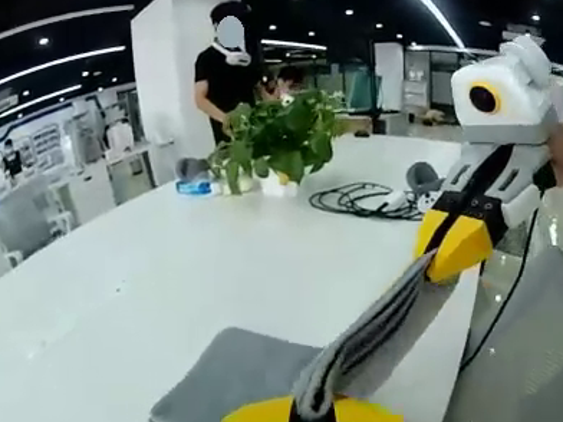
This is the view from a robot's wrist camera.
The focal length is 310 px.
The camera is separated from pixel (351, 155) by 1290 millimetres.
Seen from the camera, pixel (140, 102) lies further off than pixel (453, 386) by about 3233 millimetres.
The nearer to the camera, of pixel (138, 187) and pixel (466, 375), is pixel (466, 375).
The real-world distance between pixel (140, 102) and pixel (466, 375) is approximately 4174 millimetres.
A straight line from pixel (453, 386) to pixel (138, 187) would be 4335 millimetres long.
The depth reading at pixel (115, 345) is 399 millimetres.
